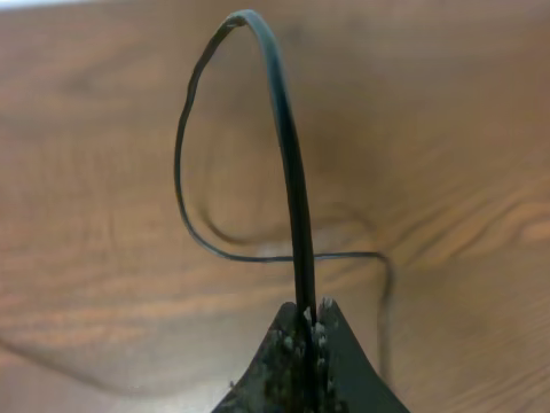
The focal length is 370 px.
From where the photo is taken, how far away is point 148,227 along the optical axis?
35.2 cm

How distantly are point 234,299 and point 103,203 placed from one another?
0.15 meters

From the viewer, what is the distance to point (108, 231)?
1.149ft

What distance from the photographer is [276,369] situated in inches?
2.46

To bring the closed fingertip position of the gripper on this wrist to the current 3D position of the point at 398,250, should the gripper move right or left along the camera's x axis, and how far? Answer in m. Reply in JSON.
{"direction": "right", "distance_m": 0.114}

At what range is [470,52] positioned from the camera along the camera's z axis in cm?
40.5

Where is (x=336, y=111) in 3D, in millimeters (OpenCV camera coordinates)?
(64, -99, 384)

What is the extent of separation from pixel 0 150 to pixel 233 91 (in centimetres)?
22.4

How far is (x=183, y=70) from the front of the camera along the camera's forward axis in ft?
1.27

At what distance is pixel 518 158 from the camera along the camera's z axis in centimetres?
38.1

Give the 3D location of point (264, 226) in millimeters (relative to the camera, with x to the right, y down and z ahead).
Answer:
(-10, 19, 356)

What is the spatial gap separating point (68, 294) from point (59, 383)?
2.88 inches

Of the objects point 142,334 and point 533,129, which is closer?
point 142,334

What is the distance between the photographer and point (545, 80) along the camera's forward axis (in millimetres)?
402

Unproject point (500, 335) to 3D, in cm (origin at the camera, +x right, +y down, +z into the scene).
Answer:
(21.7, 12.4, 34.2)

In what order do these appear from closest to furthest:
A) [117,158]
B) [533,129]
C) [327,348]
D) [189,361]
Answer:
1. [327,348]
2. [189,361]
3. [117,158]
4. [533,129]

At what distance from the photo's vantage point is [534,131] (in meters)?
0.39

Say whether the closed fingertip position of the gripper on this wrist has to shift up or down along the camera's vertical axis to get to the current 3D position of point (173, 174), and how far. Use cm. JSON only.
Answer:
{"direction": "up", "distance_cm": 6.5}

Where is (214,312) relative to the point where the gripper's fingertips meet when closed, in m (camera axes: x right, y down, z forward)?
(-0.060, 0.061, 0.244)

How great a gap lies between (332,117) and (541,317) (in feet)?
0.94

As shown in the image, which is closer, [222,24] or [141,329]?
[141,329]

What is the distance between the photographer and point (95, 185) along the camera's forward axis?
359mm

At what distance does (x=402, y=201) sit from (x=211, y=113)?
21.2 centimetres

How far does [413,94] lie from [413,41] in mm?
65

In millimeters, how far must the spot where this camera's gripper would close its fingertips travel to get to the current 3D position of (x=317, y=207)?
272

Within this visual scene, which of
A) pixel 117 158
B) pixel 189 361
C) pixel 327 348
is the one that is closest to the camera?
pixel 327 348

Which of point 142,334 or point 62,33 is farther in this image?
point 62,33
